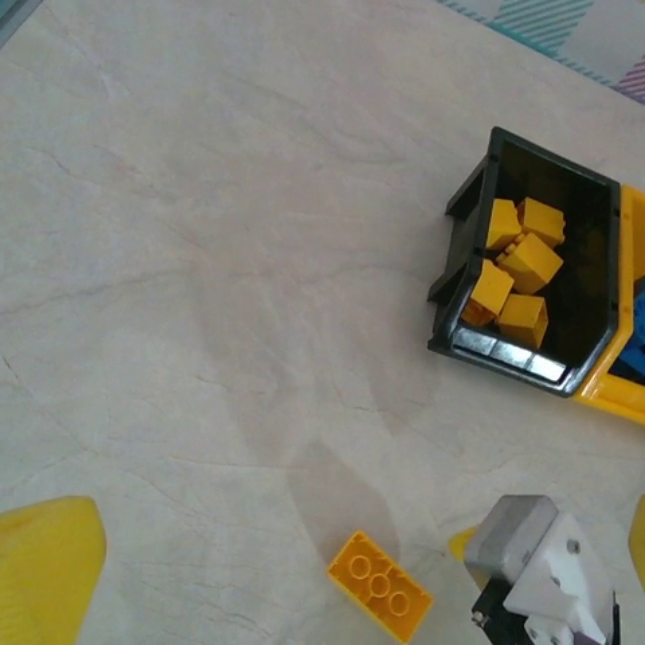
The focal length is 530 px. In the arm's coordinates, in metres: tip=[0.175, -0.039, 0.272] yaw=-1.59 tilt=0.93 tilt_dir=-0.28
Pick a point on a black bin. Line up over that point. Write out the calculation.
Black bin: pixel (518, 171)
Where the gripper would land: (225, 552)
Offset right in the picture ≈ 0.202 m
Offset up in the picture ≈ 0.291 m
Picture right, in the arm's axes = (cos(yaw), sin(yaw)) = (cos(-1.59), sin(-1.59)) = (-0.019, -1.000)
Picture up, in the arm's axes = (-sin(yaw), cos(yaw)) = (1.000, -0.019)
Move = offset right × picture right + offset up × picture up = 0.202 × (-0.019, -1.000) + 0.291 × (1.000, -0.019) = (0.287, -0.208) m
Goal = tip + move = (0.175, -0.039) + (0.287, -0.208) = (0.462, -0.247) m
Distance to move = √(0.287² + (-0.208)²) = 0.354 m
Lined up before the move (within 0.02 m)? 0.354 ≥ 0.02, so no
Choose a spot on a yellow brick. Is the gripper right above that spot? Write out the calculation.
Yellow brick: pixel (523, 321)
Where the gripper would land: (225, 552)
Offset right in the picture ≈ 0.209 m
Offset up in the picture ≈ 0.167 m
Picture right, in the arm's axes = (cos(yaw), sin(yaw)) = (cos(-1.59), sin(-1.59)) = (-0.019, -1.000)
Picture up, in the arm's axes = (-sin(yaw), cos(yaw)) = (1.000, -0.019)
Move = offset right × picture right + offset up × picture up = 0.209 × (-0.019, -1.000) + 0.167 × (1.000, -0.019) = (0.163, -0.212) m
Goal = tip + move = (0.175, -0.039) + (0.163, -0.212) = (0.338, -0.251) m
Distance to move = √(0.163² + (-0.212)²) = 0.267 m
Lined up (within 0.02 m)? 0.267 ≥ 0.02, so no
